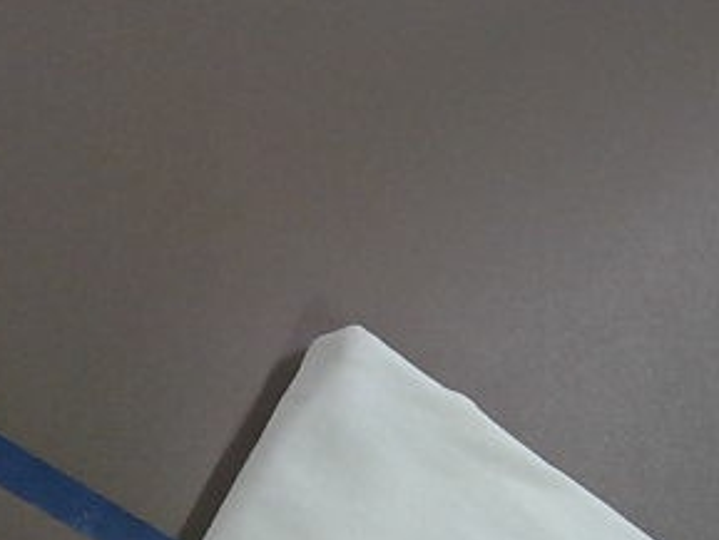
Which is closer: the spot at pixel column 185, row 110, the spot at pixel column 90, row 426? the spot at pixel column 90, row 426
Could you figure out which of the spot at pixel column 150, row 75 and the spot at pixel column 600, row 162 is farther away? the spot at pixel column 600, row 162
depth from camera for the spot at pixel column 543, row 329 323 mm
